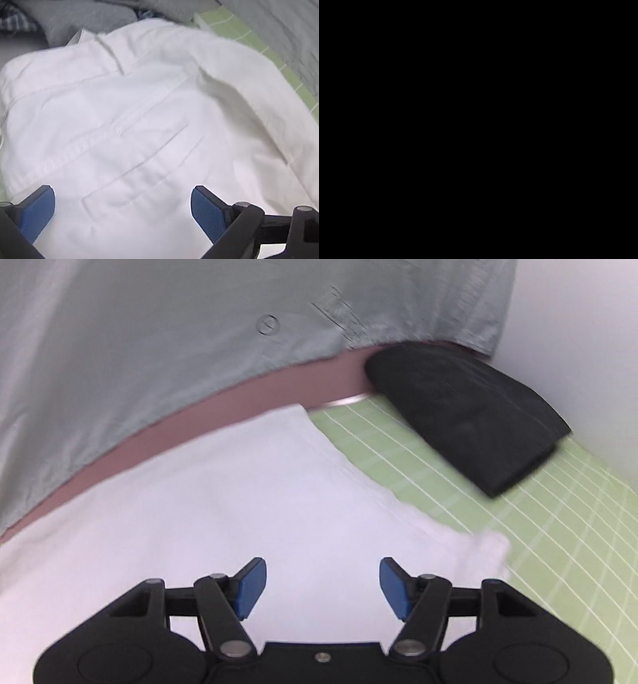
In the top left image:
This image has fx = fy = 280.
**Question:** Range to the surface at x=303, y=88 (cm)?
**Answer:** Around 38.2 centimeters.

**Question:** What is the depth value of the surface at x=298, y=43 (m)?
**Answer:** Its depth is about 0.386 meters.

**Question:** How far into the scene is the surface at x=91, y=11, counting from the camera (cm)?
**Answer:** Looks like 26.6 centimeters.

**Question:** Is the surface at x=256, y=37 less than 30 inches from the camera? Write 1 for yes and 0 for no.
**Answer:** 1

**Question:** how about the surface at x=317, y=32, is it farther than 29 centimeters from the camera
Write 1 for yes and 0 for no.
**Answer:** 1

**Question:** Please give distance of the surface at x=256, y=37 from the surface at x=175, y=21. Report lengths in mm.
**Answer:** It comes to 141 millimeters.

